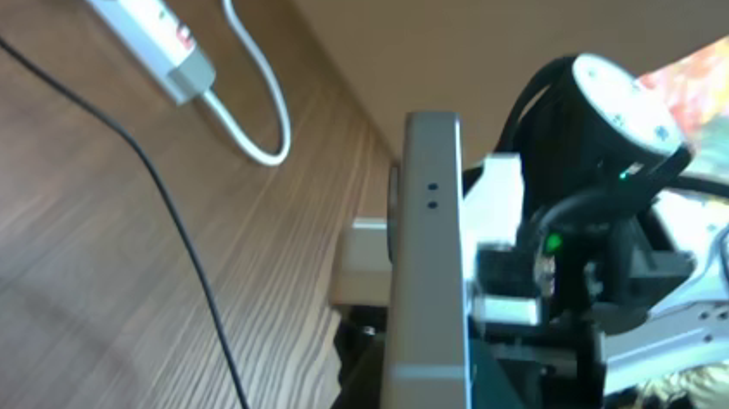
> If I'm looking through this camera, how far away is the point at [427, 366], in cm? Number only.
7
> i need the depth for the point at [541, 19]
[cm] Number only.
83
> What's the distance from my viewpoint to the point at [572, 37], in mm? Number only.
838
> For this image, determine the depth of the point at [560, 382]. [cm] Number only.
20
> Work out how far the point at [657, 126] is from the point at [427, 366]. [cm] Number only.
19
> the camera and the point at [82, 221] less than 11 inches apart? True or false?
False.
